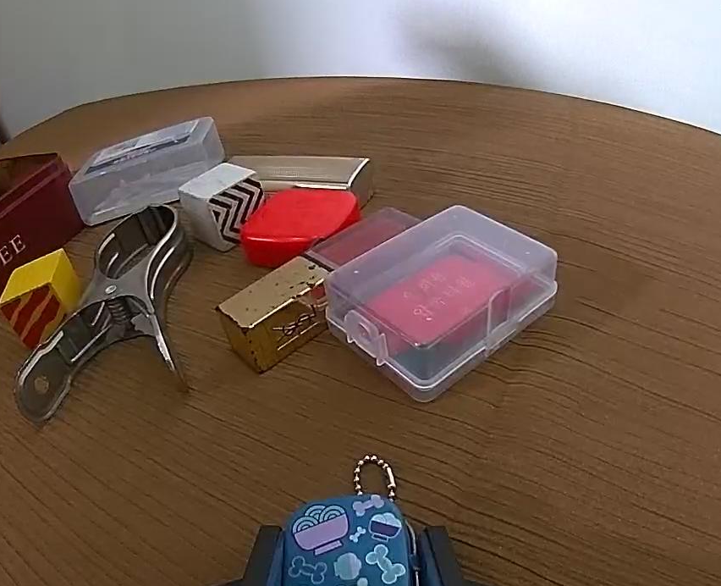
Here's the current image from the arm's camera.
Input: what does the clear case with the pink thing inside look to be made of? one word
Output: Plastic
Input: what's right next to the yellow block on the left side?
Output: The grey spring clamp is right next to the yellow block.
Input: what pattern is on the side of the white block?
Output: black zigzag stripes
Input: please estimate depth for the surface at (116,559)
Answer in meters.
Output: 0.123m.
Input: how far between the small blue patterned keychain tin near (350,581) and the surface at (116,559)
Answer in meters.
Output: 0.078m.
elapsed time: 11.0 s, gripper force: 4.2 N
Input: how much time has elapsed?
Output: 11.0 s have elapsed.
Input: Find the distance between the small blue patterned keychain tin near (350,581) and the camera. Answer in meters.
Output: 0.090m.
